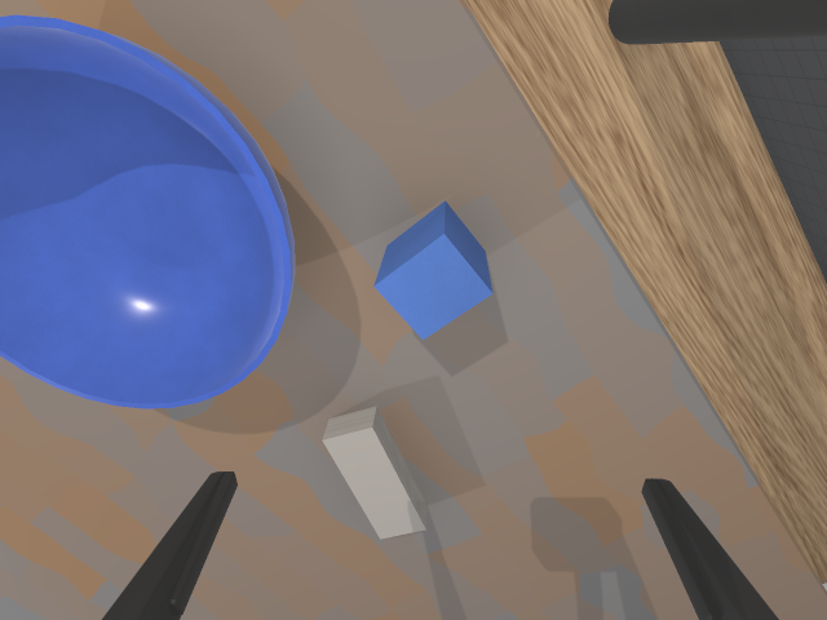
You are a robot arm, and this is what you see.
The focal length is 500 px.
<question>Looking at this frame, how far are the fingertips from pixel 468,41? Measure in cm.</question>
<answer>It's 18.3 centimeters.</answer>
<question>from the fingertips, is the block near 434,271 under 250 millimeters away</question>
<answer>Yes</answer>
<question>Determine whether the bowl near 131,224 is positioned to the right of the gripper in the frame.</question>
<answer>No</answer>
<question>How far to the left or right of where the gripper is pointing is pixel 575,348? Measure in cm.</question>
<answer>Probably 8.1 centimeters right.</answer>
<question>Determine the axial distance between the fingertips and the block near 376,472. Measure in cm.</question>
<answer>Approximately 13.0 centimeters.</answer>
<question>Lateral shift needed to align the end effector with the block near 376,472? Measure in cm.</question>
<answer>Probably 3.3 centimeters left.</answer>
